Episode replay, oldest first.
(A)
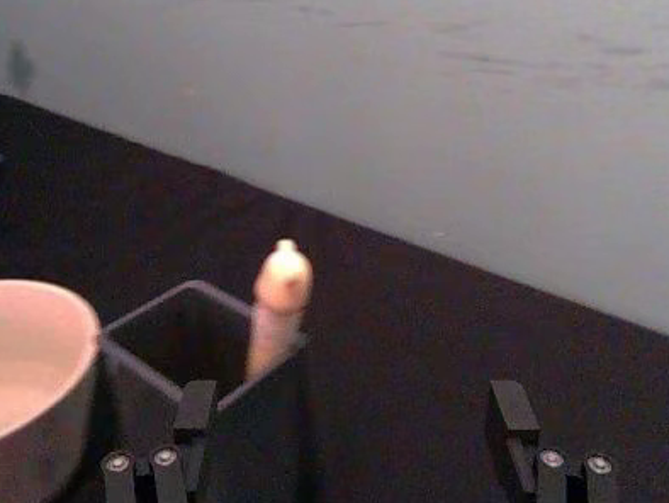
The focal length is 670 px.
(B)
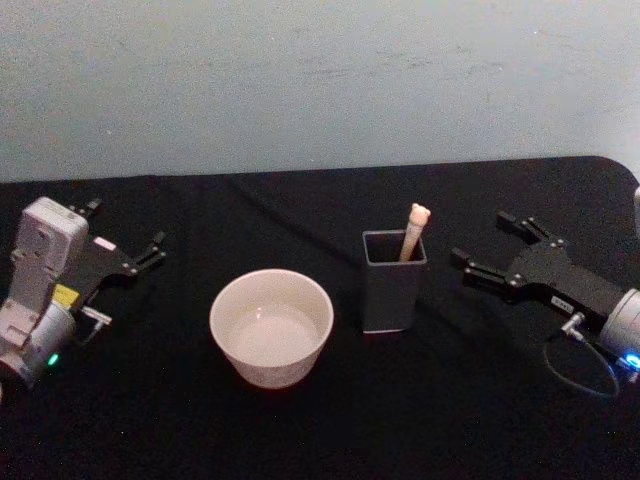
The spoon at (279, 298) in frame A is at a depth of 22 centimetres.
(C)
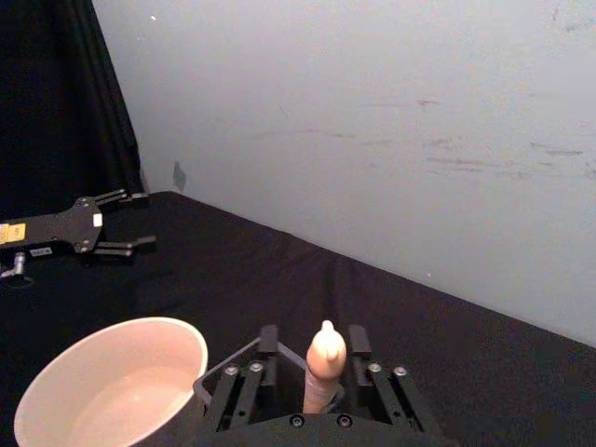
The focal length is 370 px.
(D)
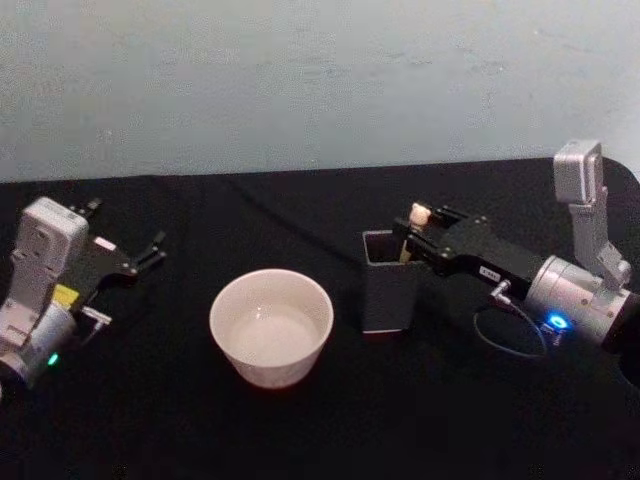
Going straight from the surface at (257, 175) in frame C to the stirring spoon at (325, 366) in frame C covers 51 centimetres.
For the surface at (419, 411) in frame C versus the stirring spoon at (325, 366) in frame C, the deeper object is the stirring spoon at (325, 366) in frame C.
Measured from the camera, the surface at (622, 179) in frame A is 43 centimetres away.
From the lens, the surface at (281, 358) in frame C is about 20 centimetres away.
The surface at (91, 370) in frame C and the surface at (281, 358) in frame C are 21 centimetres apart.
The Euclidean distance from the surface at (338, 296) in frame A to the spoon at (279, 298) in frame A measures 27 centimetres.
